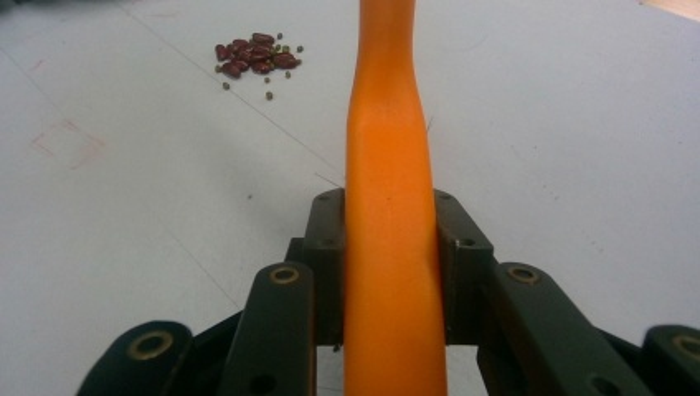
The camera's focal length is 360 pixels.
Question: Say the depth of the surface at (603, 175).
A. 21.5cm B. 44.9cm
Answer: A.

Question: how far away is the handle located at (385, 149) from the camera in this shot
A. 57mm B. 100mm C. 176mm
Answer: B.

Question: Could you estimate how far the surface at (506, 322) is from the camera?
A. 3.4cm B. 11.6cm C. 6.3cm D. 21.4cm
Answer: C.

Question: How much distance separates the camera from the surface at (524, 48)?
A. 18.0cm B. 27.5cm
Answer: B.

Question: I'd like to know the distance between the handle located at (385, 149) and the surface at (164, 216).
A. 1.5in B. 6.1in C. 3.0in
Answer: B.

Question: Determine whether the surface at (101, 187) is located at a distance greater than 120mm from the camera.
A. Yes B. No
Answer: A.

